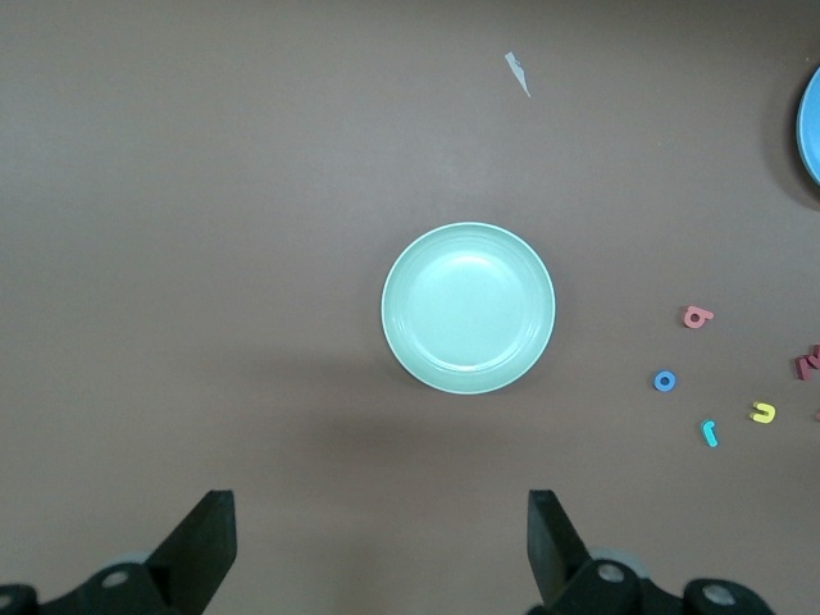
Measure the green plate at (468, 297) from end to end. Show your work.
Actual size ≈ 19.6 cm
Edge pixels: (382, 308), (554, 308)
Apparent size = 554 - 382 = 172 px
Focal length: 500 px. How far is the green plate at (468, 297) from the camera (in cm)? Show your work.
Depth = focal length × actual size / apparent size = 500 × 19.6 / 172 = 57.0 cm
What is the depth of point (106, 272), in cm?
58.8
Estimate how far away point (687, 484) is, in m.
0.62
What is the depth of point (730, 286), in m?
0.59
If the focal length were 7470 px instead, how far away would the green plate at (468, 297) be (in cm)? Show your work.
Depth = focal length × actual size / apparent size = 7470 × 19.6 / 172 = 851.2 cm
